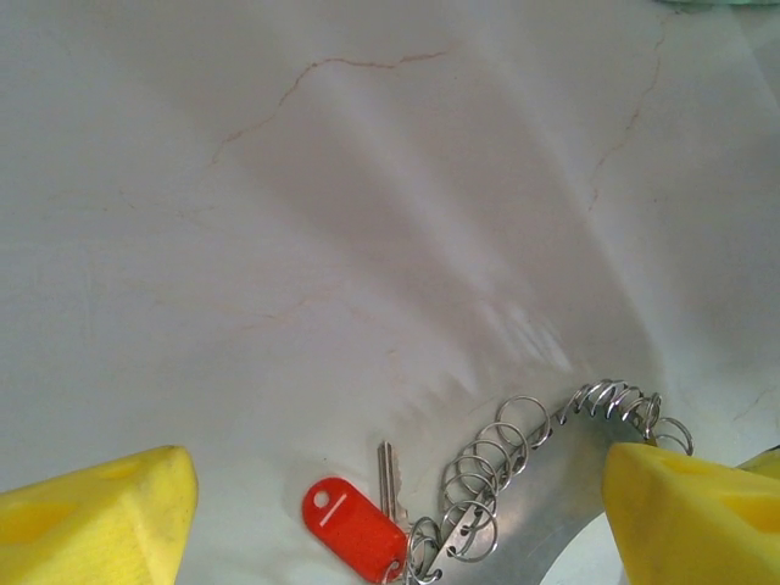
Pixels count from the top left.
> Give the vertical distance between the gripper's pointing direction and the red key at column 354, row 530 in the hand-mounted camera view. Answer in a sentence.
Moving 0.089 m down aligns it.
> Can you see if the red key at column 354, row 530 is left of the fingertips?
Yes.
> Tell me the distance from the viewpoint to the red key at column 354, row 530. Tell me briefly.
0.182 m, roughly.
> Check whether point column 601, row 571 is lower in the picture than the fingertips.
Yes.
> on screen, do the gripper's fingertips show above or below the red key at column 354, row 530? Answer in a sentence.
The gripper's fingertips appear above the red key at column 354, row 530 in the shot.
